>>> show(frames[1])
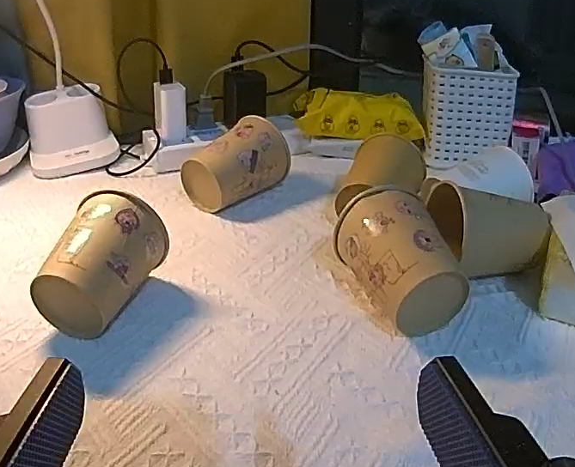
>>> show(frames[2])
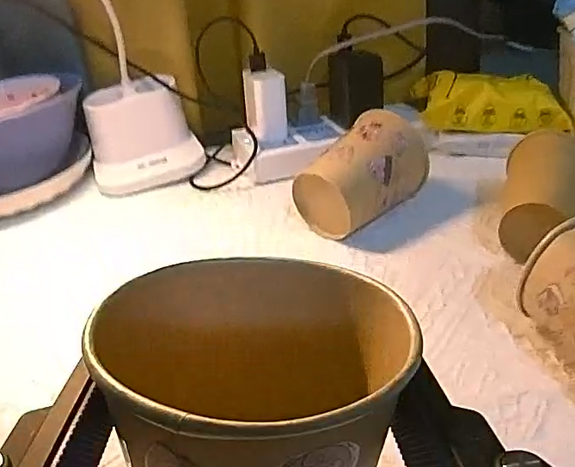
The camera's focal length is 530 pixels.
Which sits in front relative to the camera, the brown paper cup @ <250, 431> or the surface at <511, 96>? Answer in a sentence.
In the depth comparison of the brown paper cup @ <250, 431> and the surface at <511, 96>, the closer one is the brown paper cup @ <250, 431>.
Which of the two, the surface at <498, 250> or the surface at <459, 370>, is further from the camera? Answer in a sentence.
Of the surface at <498, 250> and the surface at <459, 370>, the more remote from the camera is the surface at <498, 250>.
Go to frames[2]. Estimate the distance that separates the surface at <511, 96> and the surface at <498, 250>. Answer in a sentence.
The distance of the surface at <511, 96> from the surface at <498, 250> is about 17.5 centimeters.
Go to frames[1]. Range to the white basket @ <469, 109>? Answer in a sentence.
Seen from the camera, the white basket @ <469, 109> lies at a depth of 53.3 centimeters.
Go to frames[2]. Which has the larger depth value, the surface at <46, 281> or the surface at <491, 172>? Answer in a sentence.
Between the surface at <491, 172> and the surface at <46, 281>, the one that lies farther from the camera is the surface at <491, 172>.
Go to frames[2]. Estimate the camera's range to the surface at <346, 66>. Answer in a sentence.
The camera is separated from the surface at <346, 66> by 43.9 centimeters.
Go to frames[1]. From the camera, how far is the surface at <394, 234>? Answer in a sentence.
The distance from the camera to the surface at <394, 234> is 32.4 centimeters.
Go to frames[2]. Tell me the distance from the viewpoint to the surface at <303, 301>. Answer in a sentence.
Along the camera's viewing axis, the surface at <303, 301> is 13.5 centimeters out.
